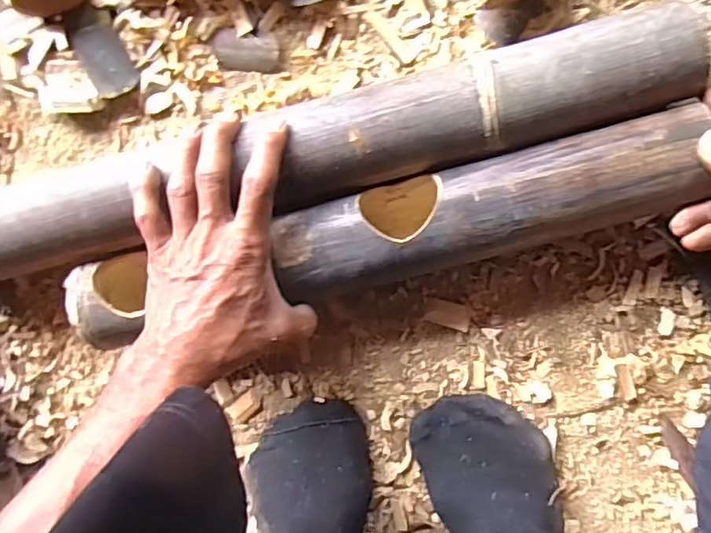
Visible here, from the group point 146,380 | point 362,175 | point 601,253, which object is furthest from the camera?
point 601,253

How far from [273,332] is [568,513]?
0.31 metres

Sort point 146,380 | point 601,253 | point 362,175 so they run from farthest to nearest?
point 601,253 → point 362,175 → point 146,380

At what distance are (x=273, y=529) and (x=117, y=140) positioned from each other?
0.35 m

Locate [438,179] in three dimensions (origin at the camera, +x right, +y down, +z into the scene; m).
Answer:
(0.062, -0.064, 0.416)

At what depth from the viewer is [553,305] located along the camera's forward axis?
48.1cm

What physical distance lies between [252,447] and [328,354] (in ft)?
0.36

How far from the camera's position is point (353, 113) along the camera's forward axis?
40.4cm

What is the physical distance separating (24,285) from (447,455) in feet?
1.29

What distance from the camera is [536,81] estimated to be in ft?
1.26

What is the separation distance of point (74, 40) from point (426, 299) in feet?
1.17

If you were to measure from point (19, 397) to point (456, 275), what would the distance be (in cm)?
39.6

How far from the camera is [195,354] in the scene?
0.37 m

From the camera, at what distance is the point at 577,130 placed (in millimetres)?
405

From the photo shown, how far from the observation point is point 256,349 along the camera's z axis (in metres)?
0.40

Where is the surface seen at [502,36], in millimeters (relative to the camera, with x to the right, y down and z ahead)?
(116, -181, 435)

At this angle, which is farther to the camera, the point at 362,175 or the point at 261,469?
the point at 261,469

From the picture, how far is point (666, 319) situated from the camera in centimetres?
46.9

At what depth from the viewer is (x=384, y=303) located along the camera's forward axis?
0.49 m

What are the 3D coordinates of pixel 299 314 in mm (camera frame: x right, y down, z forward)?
(-41, 35, 425)

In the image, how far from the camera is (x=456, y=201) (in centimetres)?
40.3

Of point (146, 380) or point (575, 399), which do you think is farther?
point (575, 399)

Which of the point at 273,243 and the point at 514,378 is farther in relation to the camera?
the point at 514,378
